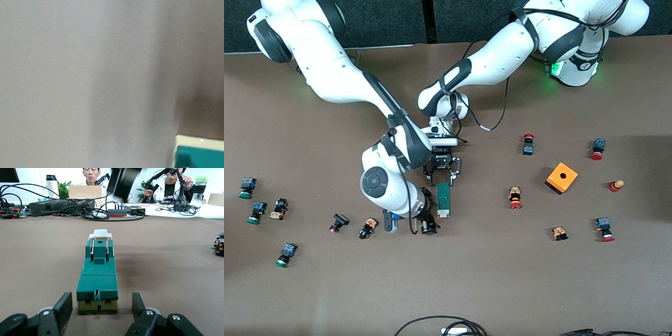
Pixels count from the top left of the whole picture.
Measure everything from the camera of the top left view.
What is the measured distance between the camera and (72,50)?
0.753 feet

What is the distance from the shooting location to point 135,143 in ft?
0.806

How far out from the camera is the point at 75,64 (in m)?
0.233

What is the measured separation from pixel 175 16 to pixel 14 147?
171mm

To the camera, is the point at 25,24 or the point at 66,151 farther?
the point at 66,151

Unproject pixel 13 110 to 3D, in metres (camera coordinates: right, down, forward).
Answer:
(-0.078, 0.022, 0.256)

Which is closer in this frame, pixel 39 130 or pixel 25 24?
pixel 25 24

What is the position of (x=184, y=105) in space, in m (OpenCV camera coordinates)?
(0.055, 0.016, 0.227)

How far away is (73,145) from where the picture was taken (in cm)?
25.7

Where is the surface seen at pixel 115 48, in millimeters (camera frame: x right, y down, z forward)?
(3, -25, 223)

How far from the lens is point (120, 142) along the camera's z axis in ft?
0.812

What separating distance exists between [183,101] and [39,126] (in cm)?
11.8

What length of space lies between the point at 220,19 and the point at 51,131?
0.510 feet

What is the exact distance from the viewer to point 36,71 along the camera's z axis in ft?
0.789

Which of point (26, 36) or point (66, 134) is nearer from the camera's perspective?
point (26, 36)

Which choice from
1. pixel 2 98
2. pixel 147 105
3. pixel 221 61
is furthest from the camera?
pixel 2 98

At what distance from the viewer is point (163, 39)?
8.44 inches

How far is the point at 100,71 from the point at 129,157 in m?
0.076

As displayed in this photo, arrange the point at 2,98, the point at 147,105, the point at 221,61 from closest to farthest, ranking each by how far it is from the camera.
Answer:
1. the point at 221,61
2. the point at 147,105
3. the point at 2,98

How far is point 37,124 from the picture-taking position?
25.6cm

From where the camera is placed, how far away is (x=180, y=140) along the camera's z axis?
0.752 feet

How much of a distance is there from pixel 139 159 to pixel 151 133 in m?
0.027
